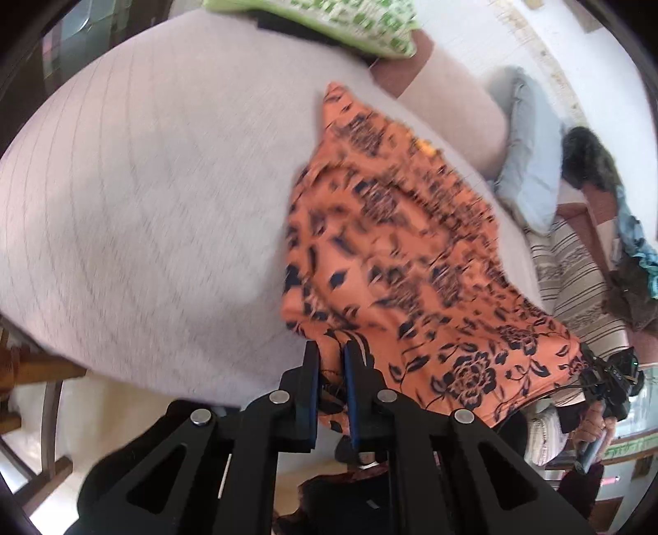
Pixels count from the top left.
Let me know whether the spot at (213, 324) is farther from the camera than 10cm. True or false?
true
Let me know whether the spot at (251, 298) is farther from the camera than 49cm. True or false?
false
Let me know whether the spot at (259, 170) is farther from the camera than 10cm. True or false?
true
